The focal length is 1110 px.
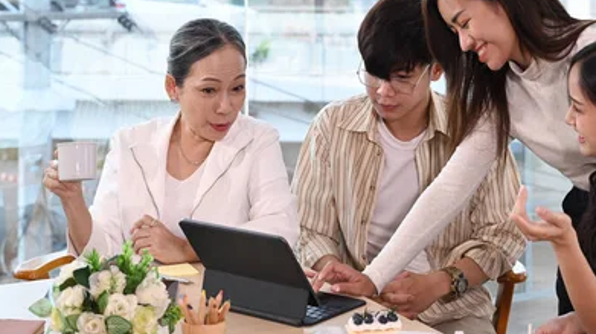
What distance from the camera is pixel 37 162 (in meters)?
3.96

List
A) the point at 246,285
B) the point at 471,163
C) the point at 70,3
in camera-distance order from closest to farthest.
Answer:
the point at 246,285 < the point at 471,163 < the point at 70,3

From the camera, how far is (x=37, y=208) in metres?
3.98

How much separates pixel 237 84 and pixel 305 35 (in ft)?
4.73

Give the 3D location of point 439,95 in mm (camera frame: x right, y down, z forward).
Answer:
(382, -193, 2988)

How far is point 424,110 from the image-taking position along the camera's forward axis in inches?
114

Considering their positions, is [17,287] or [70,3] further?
[70,3]

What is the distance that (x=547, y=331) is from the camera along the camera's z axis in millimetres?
2168

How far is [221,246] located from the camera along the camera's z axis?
219cm

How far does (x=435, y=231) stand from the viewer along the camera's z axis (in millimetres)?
2685

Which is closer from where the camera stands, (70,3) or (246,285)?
(246,285)

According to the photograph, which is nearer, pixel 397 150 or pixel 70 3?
pixel 397 150

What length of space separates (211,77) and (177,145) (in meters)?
0.23

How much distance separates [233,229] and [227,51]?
753mm

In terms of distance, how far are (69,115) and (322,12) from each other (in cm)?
100

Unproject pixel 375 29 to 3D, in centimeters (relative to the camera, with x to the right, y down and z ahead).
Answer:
(19, -34, 272)

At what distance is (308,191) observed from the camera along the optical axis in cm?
299

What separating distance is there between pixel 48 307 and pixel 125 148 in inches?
40.9

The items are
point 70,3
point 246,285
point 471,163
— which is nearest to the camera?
point 246,285

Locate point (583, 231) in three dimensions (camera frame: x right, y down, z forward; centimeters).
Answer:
(60, 14, 234)

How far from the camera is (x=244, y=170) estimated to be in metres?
2.81

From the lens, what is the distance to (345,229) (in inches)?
117

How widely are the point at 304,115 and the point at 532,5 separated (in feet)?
6.30
